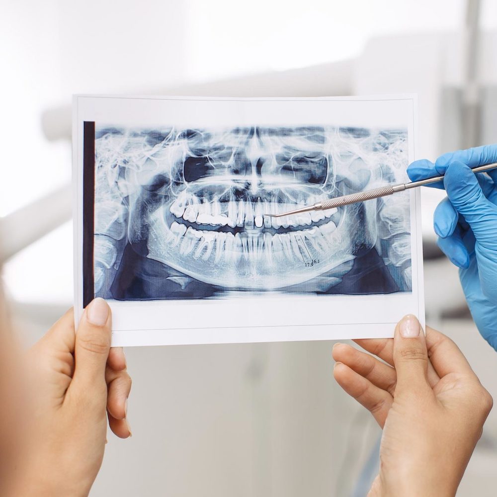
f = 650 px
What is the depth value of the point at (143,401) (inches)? 20.1 in
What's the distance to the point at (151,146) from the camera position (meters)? 0.394 m
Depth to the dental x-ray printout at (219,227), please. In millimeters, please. 395 mm
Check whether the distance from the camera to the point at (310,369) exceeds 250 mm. Yes
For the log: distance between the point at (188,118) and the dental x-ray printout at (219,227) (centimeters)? 6.9 cm
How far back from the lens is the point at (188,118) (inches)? 15.6 in
